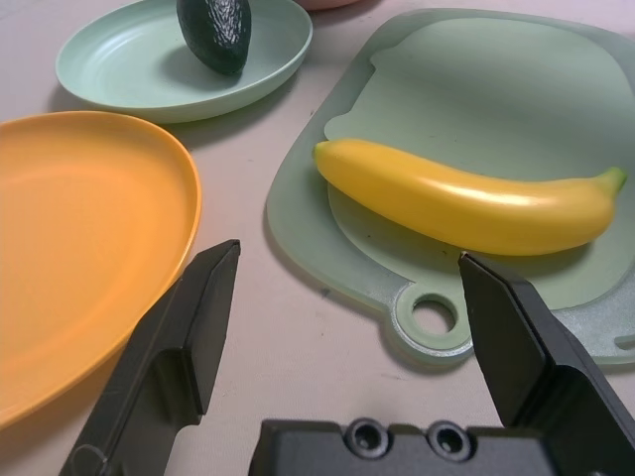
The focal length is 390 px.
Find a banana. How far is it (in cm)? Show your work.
Position in the image: (465, 193)
Edges: (333, 186), (613, 217)
Apparent size = sqrt((613 - 333)^2 + (217 - 186)^2) = 282 px
Actual size ≈ 12.9 cm
Distance = focal length * actual size / apparent size = 390 * 12.9 / 282 = 17.8 cm
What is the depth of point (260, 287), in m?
0.190
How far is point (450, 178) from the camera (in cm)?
17.9
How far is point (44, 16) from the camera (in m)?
0.404
